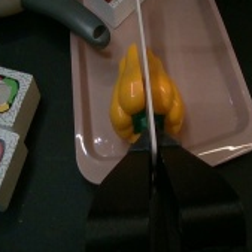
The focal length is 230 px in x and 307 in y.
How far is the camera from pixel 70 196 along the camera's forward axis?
0.18m

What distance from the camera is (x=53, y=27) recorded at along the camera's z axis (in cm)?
22.7

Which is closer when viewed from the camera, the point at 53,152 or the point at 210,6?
the point at 53,152

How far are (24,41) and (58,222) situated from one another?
0.13 meters

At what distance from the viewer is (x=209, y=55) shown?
21.6cm

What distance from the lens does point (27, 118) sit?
0.19 m

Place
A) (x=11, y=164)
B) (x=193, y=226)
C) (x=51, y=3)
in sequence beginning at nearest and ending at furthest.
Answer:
(x=193, y=226) < (x=11, y=164) < (x=51, y=3)

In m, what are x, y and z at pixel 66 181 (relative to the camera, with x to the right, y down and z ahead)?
(-0.044, 0.031, 0.181)

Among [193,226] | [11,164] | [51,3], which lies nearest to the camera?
[193,226]

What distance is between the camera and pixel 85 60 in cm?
21.3

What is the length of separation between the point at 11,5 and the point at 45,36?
3.7 cm

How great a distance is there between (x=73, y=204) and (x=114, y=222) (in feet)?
0.36

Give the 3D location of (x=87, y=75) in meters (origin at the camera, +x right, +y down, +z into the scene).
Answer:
(-0.034, -0.033, 0.207)

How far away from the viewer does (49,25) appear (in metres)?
0.23

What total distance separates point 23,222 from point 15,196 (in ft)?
0.05

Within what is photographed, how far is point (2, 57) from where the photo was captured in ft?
0.71

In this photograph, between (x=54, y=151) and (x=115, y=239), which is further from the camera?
(x=54, y=151)

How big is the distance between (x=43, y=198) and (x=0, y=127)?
0.05 m

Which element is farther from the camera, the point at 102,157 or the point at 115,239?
the point at 102,157

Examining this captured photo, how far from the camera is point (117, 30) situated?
228 millimetres

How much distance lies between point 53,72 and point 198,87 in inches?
5.15

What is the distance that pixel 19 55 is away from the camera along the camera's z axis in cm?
21.6

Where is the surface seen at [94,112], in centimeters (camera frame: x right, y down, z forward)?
(-2.6, -0.9, 19.8)
